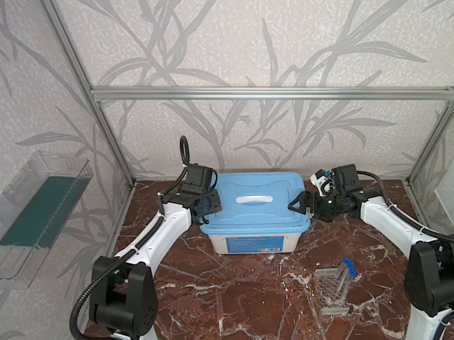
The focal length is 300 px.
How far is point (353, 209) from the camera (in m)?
0.71
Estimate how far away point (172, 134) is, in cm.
110.9
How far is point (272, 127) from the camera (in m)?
1.10
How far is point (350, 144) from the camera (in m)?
1.16
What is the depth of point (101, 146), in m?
1.07
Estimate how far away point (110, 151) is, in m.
1.12
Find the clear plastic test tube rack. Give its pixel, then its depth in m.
(333, 287), 0.911 m
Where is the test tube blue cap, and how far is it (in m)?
(349, 265), 0.804 m
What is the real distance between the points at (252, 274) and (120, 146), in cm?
70.6
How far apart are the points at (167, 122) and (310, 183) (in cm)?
56.5
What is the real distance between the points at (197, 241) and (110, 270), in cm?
59.7
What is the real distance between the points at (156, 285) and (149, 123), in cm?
57.2
